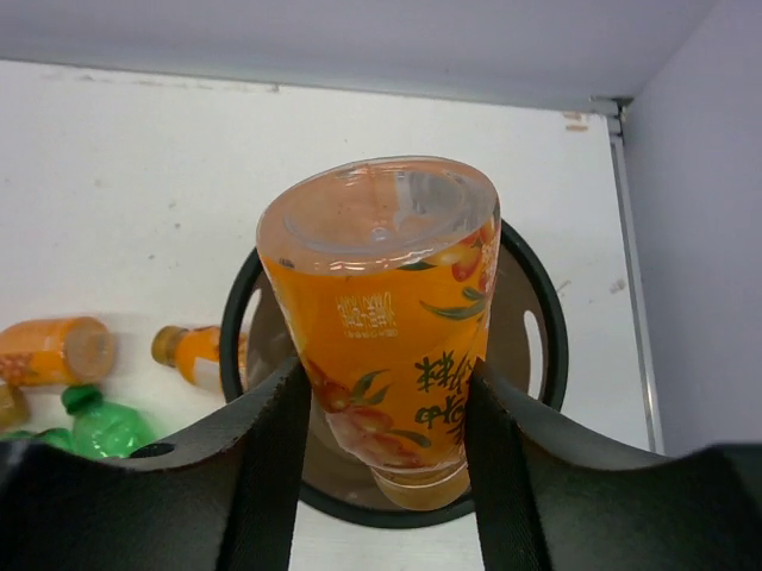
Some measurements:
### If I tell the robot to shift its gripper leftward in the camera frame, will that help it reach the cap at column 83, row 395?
yes

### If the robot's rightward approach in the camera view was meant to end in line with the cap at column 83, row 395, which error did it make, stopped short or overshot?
overshot

